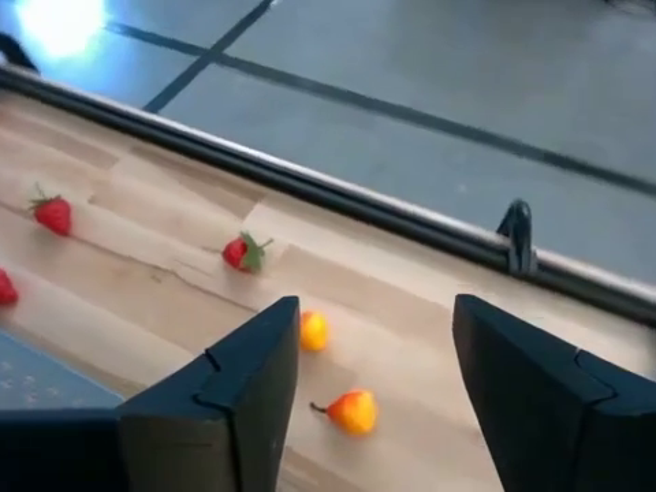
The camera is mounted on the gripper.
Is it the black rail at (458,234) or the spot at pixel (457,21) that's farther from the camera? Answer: spot at pixel (457,21)
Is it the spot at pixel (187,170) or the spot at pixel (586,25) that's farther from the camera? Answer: spot at pixel (586,25)
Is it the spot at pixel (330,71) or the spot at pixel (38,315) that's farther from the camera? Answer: spot at pixel (330,71)
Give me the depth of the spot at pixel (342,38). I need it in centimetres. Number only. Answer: 214
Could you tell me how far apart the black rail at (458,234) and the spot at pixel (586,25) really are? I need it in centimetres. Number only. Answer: 238
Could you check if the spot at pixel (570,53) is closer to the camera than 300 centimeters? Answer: yes
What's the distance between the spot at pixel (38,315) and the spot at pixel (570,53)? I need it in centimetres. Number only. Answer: 236
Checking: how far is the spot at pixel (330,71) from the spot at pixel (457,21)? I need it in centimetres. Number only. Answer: 76
